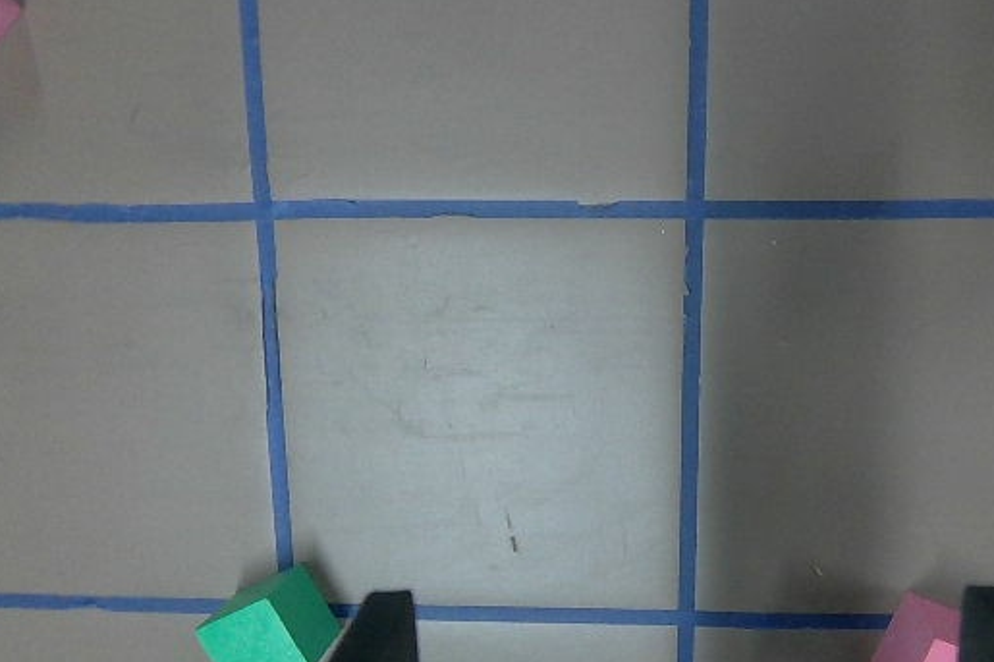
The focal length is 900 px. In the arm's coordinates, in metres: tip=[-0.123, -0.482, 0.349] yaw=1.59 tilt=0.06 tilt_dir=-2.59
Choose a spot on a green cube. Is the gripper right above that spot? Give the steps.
Green cube: at (269, 635)
Spot straight below the gripper: (674, 356)
Gap right in the picture ≈ -0.225 m
Gap up in the picture ≈ -0.147 m
Picture right, in the arm's axes = (cos(yaw), sin(yaw)) = (cos(1.59), sin(1.59)) = (-0.019, 1.000)
Picture up, in the arm's axes = (-sin(yaw), cos(yaw)) = (-1.000, -0.019)
Move = gap right × picture right + gap up × picture up = -0.225 × (-0.019, 1.000) + (-0.147) × (-1.000, -0.019) = (0.151, -0.222) m
Goal = tip + move = (-0.123, -0.482) + (0.151, -0.222) = (0.028, -0.704) m
Distance to move = √(0.151² + (-0.222)²) = 0.268 m
Lined up (within 0.02 m)? 0.268 ≥ 0.02, so no
